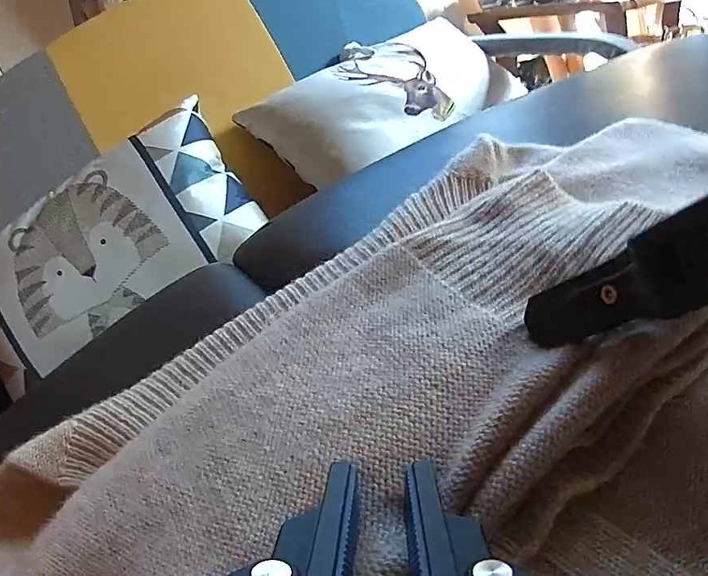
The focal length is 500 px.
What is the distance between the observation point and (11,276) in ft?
2.014

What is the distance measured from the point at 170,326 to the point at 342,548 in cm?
25.3

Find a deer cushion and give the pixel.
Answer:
(382, 105)

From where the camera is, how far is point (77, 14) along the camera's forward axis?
0.853m

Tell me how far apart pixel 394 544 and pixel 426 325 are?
2.94 inches

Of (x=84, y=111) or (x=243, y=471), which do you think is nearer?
(x=243, y=471)

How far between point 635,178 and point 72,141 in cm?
82.3

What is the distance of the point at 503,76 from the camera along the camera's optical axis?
88.5 cm

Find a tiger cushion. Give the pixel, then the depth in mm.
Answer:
[93, 266], 650 mm

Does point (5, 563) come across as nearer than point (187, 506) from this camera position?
No

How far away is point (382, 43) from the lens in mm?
881

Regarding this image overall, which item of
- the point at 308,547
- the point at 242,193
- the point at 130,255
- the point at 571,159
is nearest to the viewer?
the point at 308,547

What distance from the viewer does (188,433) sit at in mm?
151

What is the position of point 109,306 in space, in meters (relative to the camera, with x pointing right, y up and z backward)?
(-0.354, -0.019, -0.652)

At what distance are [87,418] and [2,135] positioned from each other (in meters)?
0.772

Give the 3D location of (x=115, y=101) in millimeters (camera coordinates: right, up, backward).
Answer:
(-412, 332, -742)

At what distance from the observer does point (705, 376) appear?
0.120m

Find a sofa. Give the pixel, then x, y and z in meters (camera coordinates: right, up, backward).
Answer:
(165, 48), at (-0.339, 0.436, -0.768)

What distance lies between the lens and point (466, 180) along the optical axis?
0.247 metres

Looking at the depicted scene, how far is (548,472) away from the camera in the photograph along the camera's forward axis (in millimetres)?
110
